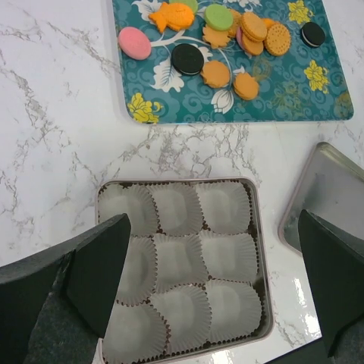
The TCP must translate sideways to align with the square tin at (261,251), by 5.6 centimetres to the right.
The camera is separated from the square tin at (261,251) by 35.9 centimetres.
